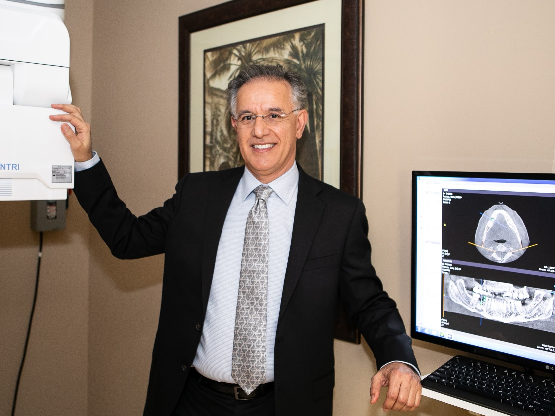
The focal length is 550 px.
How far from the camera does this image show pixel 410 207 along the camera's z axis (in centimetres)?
173

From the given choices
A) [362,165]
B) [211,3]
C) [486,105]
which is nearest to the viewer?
[486,105]

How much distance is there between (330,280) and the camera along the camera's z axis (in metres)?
1.64

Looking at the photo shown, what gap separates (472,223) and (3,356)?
2.56 m

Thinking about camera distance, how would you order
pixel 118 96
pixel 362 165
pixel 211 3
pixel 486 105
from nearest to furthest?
pixel 486 105, pixel 362 165, pixel 211 3, pixel 118 96

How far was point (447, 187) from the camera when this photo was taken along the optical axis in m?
1.48

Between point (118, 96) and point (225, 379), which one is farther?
point (118, 96)

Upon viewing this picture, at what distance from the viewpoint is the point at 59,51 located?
1.52 metres

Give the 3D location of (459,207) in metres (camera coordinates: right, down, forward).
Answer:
(0.47, 0.00, 1.46)

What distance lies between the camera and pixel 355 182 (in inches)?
73.2

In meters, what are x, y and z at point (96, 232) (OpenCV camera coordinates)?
(-1.02, 0.14, 3.11)

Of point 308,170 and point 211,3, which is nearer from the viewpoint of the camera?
point 308,170

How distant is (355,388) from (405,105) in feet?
3.20

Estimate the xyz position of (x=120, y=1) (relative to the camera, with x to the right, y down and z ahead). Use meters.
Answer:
(-0.85, -1.11, 2.98)

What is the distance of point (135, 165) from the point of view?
2.89 metres

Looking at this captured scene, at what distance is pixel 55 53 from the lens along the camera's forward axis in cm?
151

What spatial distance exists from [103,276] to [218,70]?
1410mm

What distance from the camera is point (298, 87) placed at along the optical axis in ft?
5.80

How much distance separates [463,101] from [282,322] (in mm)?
824

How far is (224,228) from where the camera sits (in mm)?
1746

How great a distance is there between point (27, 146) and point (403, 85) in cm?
112

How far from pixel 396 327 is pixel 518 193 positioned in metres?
0.49

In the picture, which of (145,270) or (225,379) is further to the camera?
(145,270)
